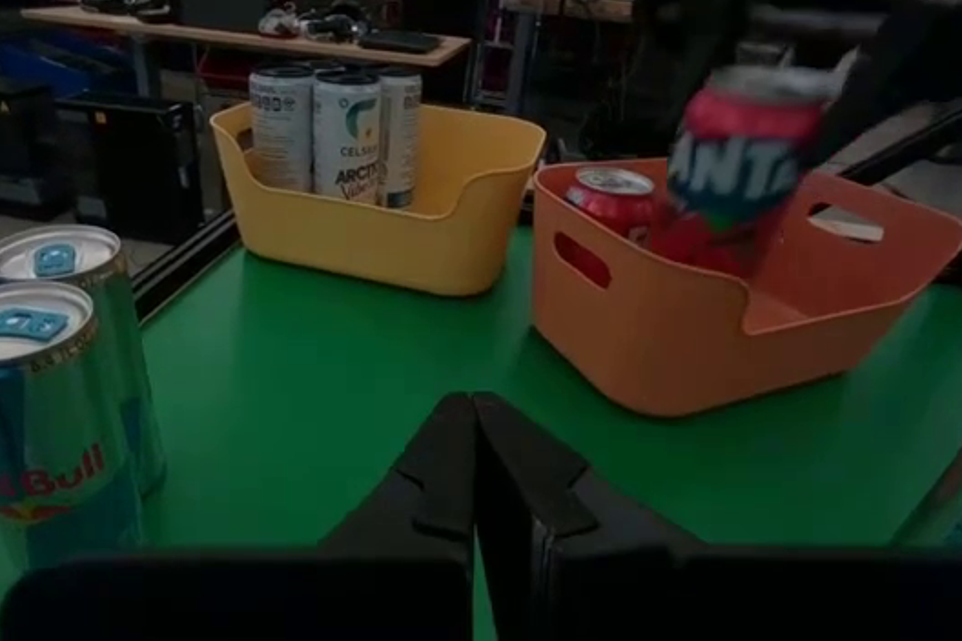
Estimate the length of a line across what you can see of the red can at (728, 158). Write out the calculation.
Actual span ≈ 6.0 cm
Edge pixels: (678, 141), (799, 183)
Apparent span = √((799 − 678)² + (183 − 141)²) = 128 px
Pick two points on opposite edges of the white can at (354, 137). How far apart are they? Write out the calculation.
Actual span ≈ 5.6 cm
Edge pixels: (314, 137), (379, 137)
Apparent span = 379 − 314 = 65 px
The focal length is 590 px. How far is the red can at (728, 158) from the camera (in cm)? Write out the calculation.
Distance from the camera = focal length × actual span / apparent span = 590 × 6.0 / 128 = 27.7 cm
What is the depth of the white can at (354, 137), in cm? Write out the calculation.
Distance from the camera = focal length × actual span / apparent span = 590 × 5.6 / 65 = 50.8 cm
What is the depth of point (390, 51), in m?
2.249
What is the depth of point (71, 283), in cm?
23.4
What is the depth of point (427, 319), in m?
0.478
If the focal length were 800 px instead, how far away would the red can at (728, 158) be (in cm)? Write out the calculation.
Distance from the camera = focal length × actual span / apparent span = 800 × 6.0 / 128 = 37.5 cm
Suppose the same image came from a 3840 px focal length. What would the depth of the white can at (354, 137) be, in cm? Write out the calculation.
Distance from the camera = focal length × actual span / apparent span = 3840 × 5.6 / 65 = 330.8 cm
